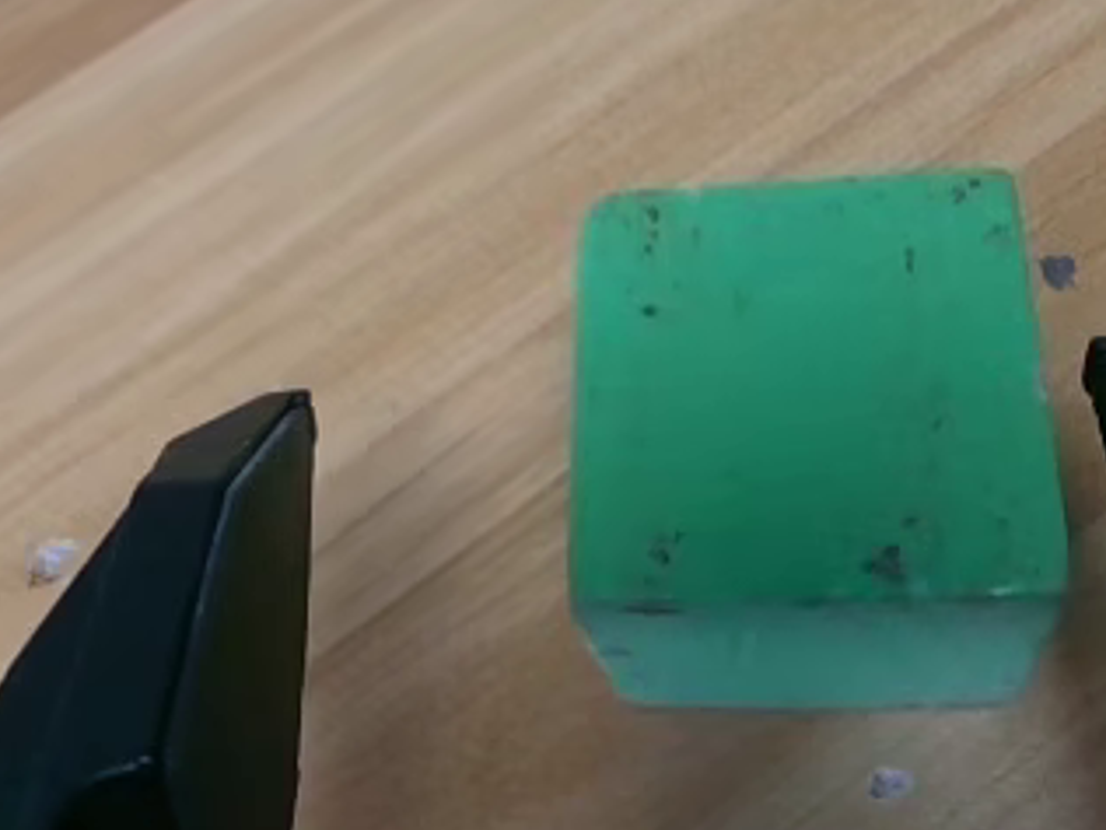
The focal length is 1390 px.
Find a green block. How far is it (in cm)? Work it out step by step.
Pixel: (820, 506)
Opposite edges: (575, 439), (1051, 439)
Size in pixels = 1051 − 575 = 476 px
Real size ≈ 3.9 cm
Distance = focal length × real size / size in pixels = 1390 × 3.9 / 476 = 11.4 cm
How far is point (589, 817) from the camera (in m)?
0.142
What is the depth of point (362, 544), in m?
0.160
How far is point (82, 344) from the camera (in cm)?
17.9
